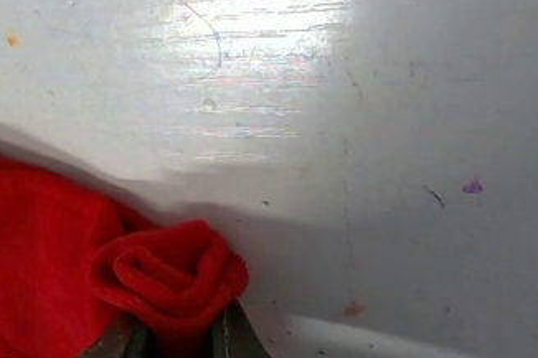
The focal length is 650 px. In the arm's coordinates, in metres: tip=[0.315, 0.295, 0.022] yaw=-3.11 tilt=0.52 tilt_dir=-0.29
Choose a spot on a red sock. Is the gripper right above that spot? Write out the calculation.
Red sock: pixel (22, 259)
Where the gripper would land: (208, 278)
Offset right in the image: about -0.053 m
Offset up in the image: about -0.010 m, after correcting for the viewing angle (in raw pixels, the point is above the landing spot)
Image right, in the arm's axes = (cos(yaw), sin(yaw)) = (cos(-3.11), sin(-3.11)) = (-1.000, -0.032)
Image up, in the arm's axes = (-sin(yaw), cos(yaw)) = (0.032, -1.000)
Move = offset right * image right + offset up * image up = -0.053 * (-1.000, -0.032) + (-0.010) * (0.032, -1.000) = (0.053, 0.012) m
Goal = tip + move = (0.315, 0.295) + (0.053, 0.012) = (0.368, 0.307) m
Distance to move = sqrt(0.053^2 + 0.012^2) = 0.054 m
Lined up (within 0.02 m)? 0.054 >= 0.02, so no
